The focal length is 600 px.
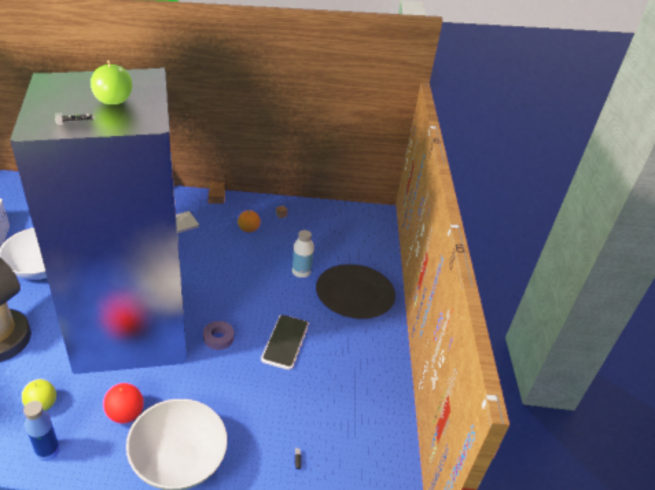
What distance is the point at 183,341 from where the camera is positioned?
118.6 cm

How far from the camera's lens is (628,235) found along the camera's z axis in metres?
1.755

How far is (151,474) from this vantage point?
3.339 feet

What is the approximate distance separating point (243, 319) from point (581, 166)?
1.216 m

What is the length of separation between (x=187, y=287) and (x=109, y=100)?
590 millimetres

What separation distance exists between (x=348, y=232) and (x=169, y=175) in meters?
0.765

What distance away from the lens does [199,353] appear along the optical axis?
125.2cm

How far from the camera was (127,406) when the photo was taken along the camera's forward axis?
106.2 centimetres

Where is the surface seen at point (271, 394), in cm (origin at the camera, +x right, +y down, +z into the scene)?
(-11.4, 30.0, 119.4)

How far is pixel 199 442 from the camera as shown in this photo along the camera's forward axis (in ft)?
3.558

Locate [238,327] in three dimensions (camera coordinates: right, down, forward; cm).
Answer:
(-20.1, 18.5, 132.3)

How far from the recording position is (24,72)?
1520mm

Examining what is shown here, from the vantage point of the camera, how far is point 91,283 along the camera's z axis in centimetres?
103.1

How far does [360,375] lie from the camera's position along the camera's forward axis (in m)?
1.260

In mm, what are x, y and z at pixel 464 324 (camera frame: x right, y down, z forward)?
(200, 118, 924)
